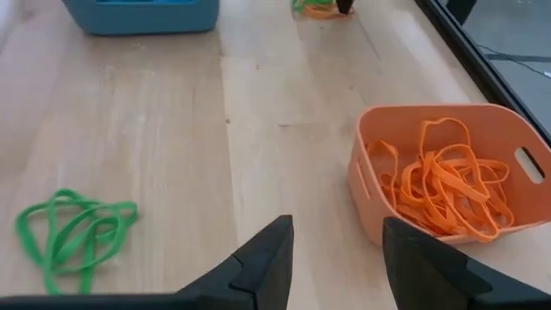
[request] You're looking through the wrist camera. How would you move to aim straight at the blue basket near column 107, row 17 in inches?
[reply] left by 8.0 inches; up by 3.6 inches
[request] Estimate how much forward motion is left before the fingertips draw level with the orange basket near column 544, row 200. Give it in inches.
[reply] 4.7 inches
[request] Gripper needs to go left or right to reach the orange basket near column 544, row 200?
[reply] right
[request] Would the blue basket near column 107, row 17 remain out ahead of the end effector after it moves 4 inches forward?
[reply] yep
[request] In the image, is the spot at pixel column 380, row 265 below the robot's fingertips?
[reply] yep
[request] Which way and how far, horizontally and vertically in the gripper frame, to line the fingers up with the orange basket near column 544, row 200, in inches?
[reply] right by 6.6 inches; down by 1.8 inches
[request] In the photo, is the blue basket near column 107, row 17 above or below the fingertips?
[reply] above
